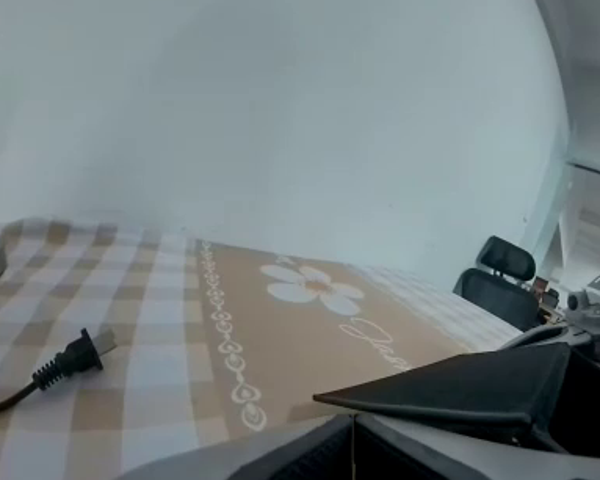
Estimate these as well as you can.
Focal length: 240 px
Query: Measure the straight-line distance from pixel (387, 258) to pixel (198, 378).
A) 0.300 metres
B) 0.142 metres
C) 0.633 metres
Result: C
Query: Measure the straight-line distance from pixel (315, 154) to pixel (163, 325).
A) 0.424 metres
B) 0.619 metres
Result: A
Query: Measure the straight-line distance from pixel (320, 411) to pixel (195, 305).
A) 0.355 metres
B) 0.168 metres
Result: B
Query: Between pixel (357, 306) and pixel (163, 325), which is at greater depth?
A) pixel (163, 325)
B) pixel (357, 306)
Result: B
Query: Depth ordering question: pixel (320, 411) in front of pixel (387, 258) relative to the camera?
A) No
B) Yes
Result: B
